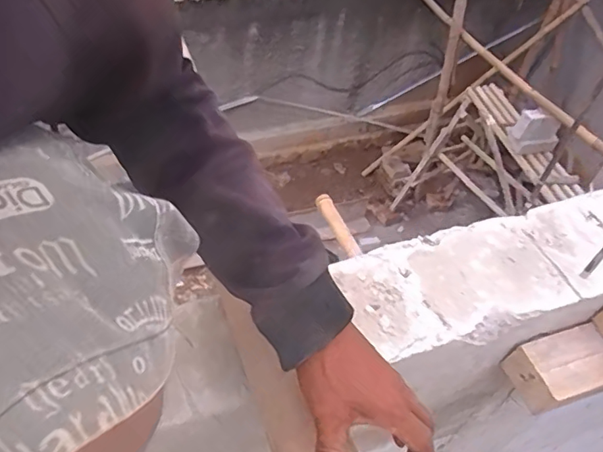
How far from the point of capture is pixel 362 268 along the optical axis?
0.628m

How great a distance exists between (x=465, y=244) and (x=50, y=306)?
594mm

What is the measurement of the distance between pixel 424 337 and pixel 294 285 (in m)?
0.245

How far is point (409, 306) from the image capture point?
0.595m

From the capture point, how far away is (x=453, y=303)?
23.78 inches

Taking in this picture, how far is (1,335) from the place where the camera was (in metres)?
0.122

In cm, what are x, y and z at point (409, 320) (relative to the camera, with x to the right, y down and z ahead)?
(11.9, 10.4, 58.2)

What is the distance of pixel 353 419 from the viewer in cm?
38.2

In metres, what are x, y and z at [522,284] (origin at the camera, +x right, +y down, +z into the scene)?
(0.259, 0.069, 0.629)

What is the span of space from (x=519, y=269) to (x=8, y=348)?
61.9 centimetres

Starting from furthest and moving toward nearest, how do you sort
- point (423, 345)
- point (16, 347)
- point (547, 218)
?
point (547, 218), point (423, 345), point (16, 347)

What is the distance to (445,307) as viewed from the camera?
60.1cm

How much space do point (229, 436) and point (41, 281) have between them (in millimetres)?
444

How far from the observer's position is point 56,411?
0.117 metres

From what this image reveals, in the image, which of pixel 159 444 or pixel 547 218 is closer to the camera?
pixel 159 444

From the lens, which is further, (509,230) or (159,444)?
(509,230)

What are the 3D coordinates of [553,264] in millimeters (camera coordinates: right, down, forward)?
(303, 47, 648)

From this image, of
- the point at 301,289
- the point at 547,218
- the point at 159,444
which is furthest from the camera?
the point at 547,218

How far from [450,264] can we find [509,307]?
8.0 centimetres

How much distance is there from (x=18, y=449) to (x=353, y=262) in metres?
0.532

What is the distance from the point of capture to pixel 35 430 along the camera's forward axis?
0.375 ft

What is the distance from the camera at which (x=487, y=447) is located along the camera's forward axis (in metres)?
1.188

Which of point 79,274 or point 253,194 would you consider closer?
point 79,274
